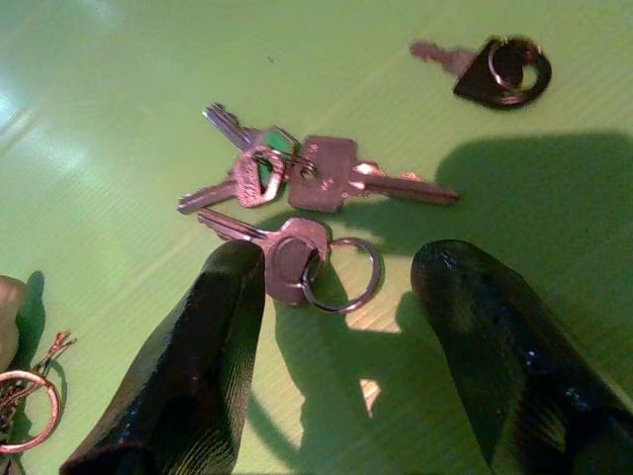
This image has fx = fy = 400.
Could you check which is nearer to the camera, pixel (49, 381) or pixel (576, 221)?
pixel (576, 221)
Does pixel (289, 373) sit beyond the 200mm mark from the camera? Return a boolean.
false
dist pixel (212, 271) to pixel (143, 276), in mm?
73mm
Report the point-to-point distance between pixel (364, 311) and pixel (72, 428). (in mm)
106mm
